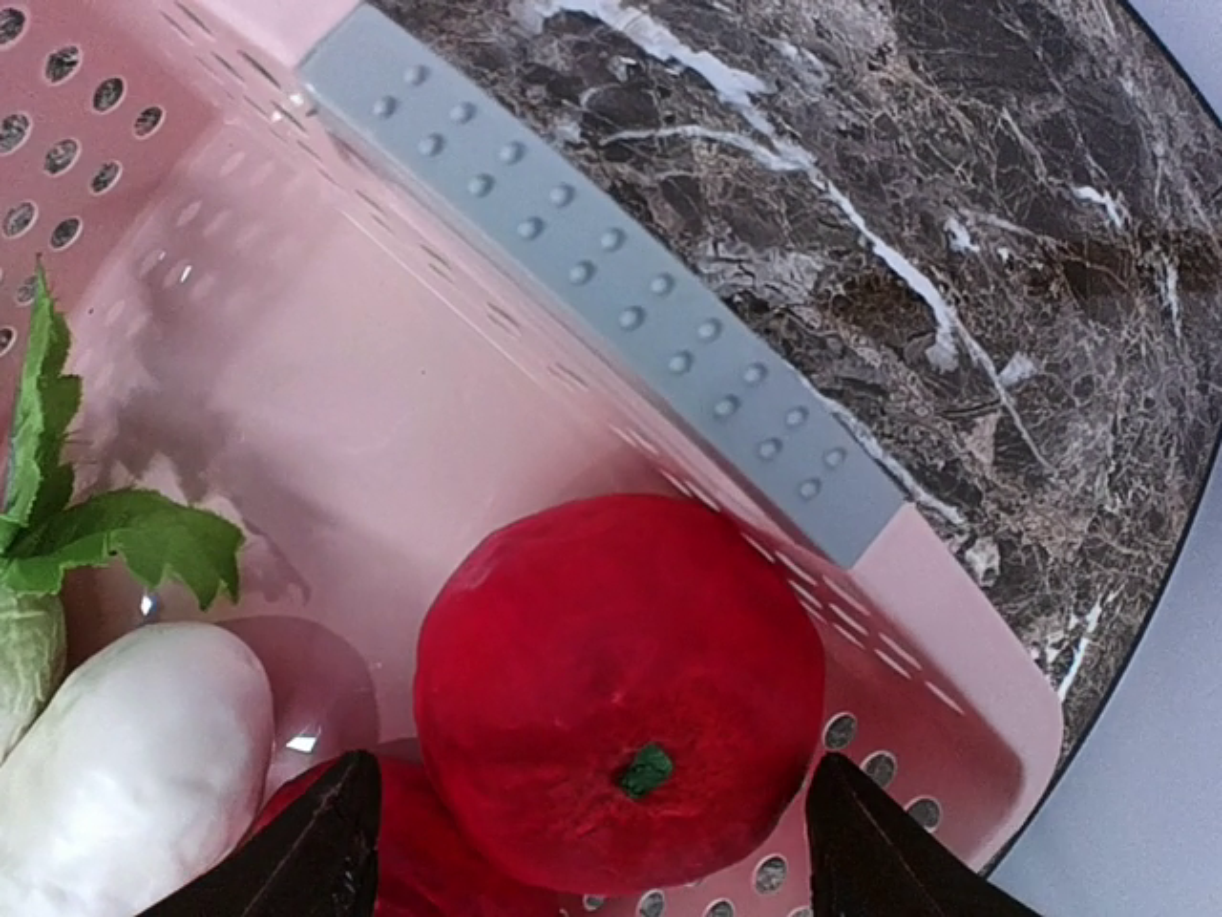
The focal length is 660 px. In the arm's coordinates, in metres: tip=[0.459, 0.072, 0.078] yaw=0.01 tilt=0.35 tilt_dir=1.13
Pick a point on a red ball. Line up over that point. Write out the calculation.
Red ball: pixel (621, 669)
Where the gripper would land: (595, 792)
Error right in the image ≈ 0.003 m
Error up in the image ≈ 0.024 m
Image right, in the arm's axes = (cos(yaw), sin(yaw)) = (cos(0.01), sin(0.01)) = (1.000, 0.010)
Image up, in the arm's axes = (-sin(yaw), cos(yaw)) = (-0.010, 1.000)
Move = error right · image right + error up · image up = 0.003 · (1.000, 0.010) + 0.024 · (-0.010, 1.000) = (0.003, 0.024) m
Goal = tip + move = (0.459, 0.072) + (0.003, 0.024) = (0.462, 0.096) m
Distance to move = √(0.003² + 0.024²) = 0.024 m
Lined up before moving (within 0.02 m)? 0.024 ≥ 0.02, so no
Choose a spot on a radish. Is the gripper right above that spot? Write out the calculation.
Radish: pixel (134, 782)
Where the gripper would land: (595, 792)
Error right in the image ≈ -0.086 m
Error up in the image ≈ -0.006 m
Image right, in the arm's axes = (cos(yaw), sin(yaw)) = (cos(0.01), sin(0.01)) = (1.000, 0.010)
Image up, in the arm's axes = (-sin(yaw), cos(yaw)) = (-0.010, 1.000)
Move = error right · image right + error up · image up = -0.086 · (1.000, 0.010) + (-0.006) · (-0.010, 1.000) = (-0.086, -0.007) m
Goal = tip + move = (0.459, 0.072) + (-0.086, -0.007) = (0.373, 0.065) m
Distance to move = √((-0.086)² + (-0.007)²) = 0.086 m
Lined up (within 0.02 m)? 0.086 ≥ 0.02, so no
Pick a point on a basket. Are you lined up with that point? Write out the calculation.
Basket: pixel (371, 333)
Where the gripper would land: (595, 792)
Error right in the image ≈ -0.039 m
Error up in the image ≈ 0.073 m
Image right, in the arm's axes = (cos(yaw), sin(yaw)) = (cos(0.01), sin(0.01)) = (1.000, 0.010)
Image up, in the arm's axes = (-sin(yaw), cos(yaw)) = (-0.010, 1.000)
Move = error right · image right + error up · image up = -0.039 · (1.000, 0.010) + 0.073 · (-0.010, 1.000) = (-0.040, 0.073) m
Goal = tip + move = (0.459, 0.072) + (-0.040, 0.073) = (0.419, 0.145) m
Distance to move = √((-0.040)² + 0.073²) = 0.083 m
Lined up (within 0.02 m)? 0.083 ≥ 0.02, so no
